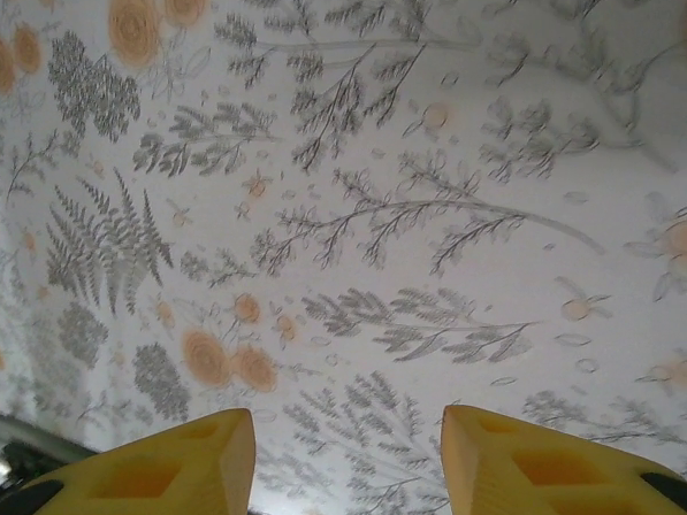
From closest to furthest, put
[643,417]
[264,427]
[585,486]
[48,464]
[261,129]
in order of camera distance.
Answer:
[585,486] < [643,417] < [261,129] < [264,427] < [48,464]

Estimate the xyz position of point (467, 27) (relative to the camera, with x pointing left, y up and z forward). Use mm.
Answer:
(-44, 81, 157)

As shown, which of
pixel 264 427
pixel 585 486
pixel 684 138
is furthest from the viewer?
pixel 264 427

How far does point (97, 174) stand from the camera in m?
0.28

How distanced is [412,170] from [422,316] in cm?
6.4

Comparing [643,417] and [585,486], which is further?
[643,417]

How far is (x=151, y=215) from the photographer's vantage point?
269 mm

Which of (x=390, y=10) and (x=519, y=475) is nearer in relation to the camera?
(x=519, y=475)

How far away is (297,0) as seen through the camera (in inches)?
7.31

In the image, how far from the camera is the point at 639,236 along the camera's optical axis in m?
0.15

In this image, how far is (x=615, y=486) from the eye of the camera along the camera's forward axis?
0.06 m

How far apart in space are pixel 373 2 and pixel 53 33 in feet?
0.70

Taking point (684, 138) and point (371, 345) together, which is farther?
point (371, 345)

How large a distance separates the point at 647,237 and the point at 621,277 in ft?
0.05

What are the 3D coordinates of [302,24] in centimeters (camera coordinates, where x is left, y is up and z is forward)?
(1.7, 9.8, 18.7)

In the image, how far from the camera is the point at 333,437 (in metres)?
0.25

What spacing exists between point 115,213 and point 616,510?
29.9 centimetres

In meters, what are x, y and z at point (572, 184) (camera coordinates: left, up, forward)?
(-0.079, 0.025, 0.154)

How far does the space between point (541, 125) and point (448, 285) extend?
0.232 ft

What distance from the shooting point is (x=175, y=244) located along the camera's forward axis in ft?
0.87

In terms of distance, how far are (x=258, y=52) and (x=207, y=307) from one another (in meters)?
0.14

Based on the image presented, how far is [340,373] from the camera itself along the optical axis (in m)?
0.23

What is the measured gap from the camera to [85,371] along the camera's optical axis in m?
0.37
